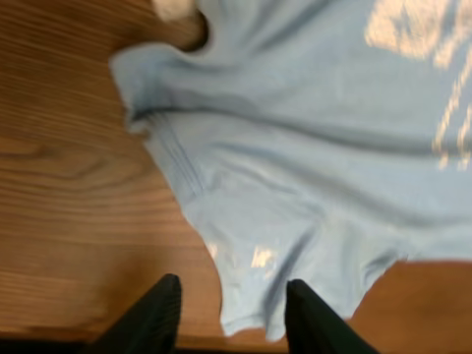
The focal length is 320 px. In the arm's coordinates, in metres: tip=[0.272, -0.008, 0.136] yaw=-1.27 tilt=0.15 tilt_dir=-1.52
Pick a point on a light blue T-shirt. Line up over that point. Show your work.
Light blue T-shirt: pixel (346, 124)
Where the gripper would land: (203, 129)
Gap right in the picture ≈ 0.104 m
Gap up in the picture ≈ -0.001 m
Picture right, in the arm's axes = (cos(yaw), sin(yaw)) = (cos(-1.27), sin(-1.27)) = (0.296, -0.955)
Picture up, in the arm's axes = (-sin(yaw), cos(yaw)) = (0.955, 0.296)
Move = gap right * picture right + gap up * picture up = 0.104 * (0.296, -0.955) + (-0.001) * (0.955, 0.296) = (0.030, -0.100) m
Goal = tip + move = (0.272, -0.008) + (0.030, -0.100) = (0.302, -0.108) m
Distance to move = sqrt(0.030^2 + (-0.100)^2) = 0.104 m
Lined up to begin with (within 0.02 m)? 0.104 >= 0.02, so no
